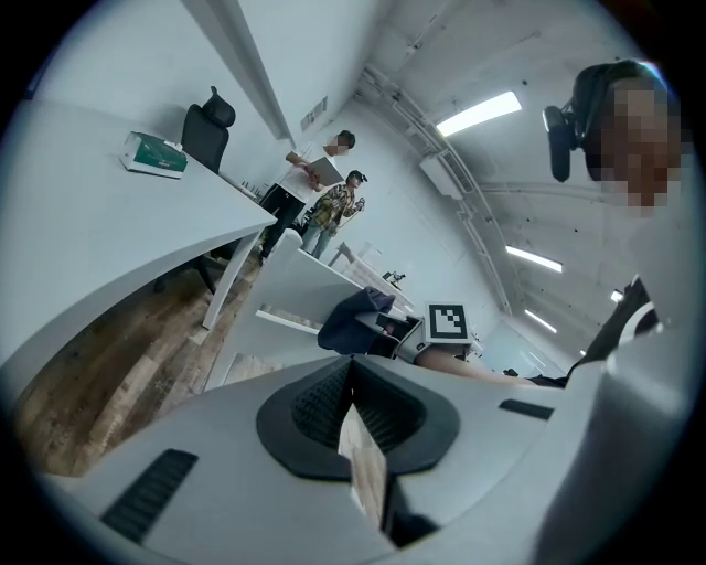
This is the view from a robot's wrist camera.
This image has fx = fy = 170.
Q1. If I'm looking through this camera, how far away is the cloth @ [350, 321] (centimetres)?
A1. The distance between the lens and the cloth @ [350, 321] is 27.7 centimetres.

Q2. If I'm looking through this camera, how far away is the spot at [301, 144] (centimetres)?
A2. The distance between the lens and the spot at [301, 144] is 214.3 centimetres.

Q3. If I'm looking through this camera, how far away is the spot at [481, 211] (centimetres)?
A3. The distance between the lens and the spot at [481, 211] is 277.5 centimetres.

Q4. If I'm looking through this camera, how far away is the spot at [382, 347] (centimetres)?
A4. The distance between the lens and the spot at [382, 347] is 25.5 centimetres.

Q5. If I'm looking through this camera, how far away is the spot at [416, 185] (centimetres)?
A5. The distance between the lens and the spot at [416, 185] is 290.8 centimetres.

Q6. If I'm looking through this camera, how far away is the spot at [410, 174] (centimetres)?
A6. The distance between the lens and the spot at [410, 174] is 281.1 centimetres.

